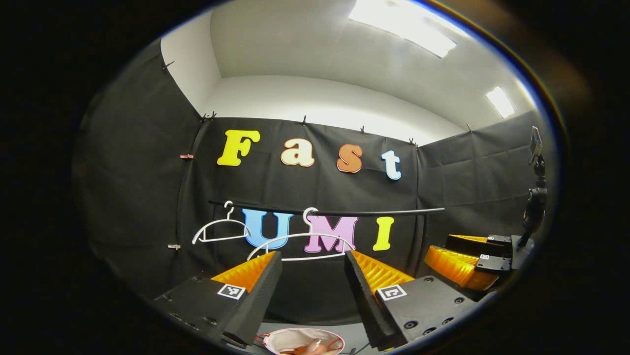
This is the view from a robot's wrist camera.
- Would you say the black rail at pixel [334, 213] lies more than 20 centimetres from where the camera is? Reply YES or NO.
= YES.
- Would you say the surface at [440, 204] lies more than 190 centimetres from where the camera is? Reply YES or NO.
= NO.
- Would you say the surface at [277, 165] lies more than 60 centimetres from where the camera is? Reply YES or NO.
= YES.
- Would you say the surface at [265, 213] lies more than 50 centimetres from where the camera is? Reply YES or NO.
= YES.
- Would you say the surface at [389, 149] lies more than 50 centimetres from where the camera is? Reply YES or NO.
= YES.
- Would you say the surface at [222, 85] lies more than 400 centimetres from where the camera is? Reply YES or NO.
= NO.
